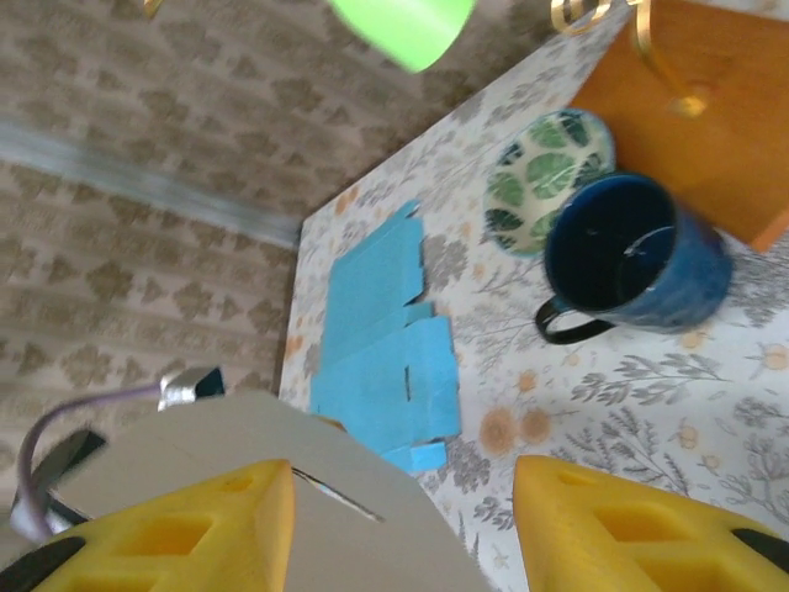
tcp to the leaf-pattern bowl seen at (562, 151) along the approach axis, how far
(Unit: centimetres)
35.5

Please tell me how far I should go up or down in the end effector's frame to center on the leaf-pattern bowl. (Unit: centimetres) Positive means up.
+1.0

By how much should the gripper move forward to bring its tips level with the dark blue mug? (Unit: centimetres)
25.8

The leaf-pattern bowl sideways from the fingers: how far? (Unit: centimetres) Use signs: + is right.
+14.3

The dark blue mug - right of the hand or not?
Yep.

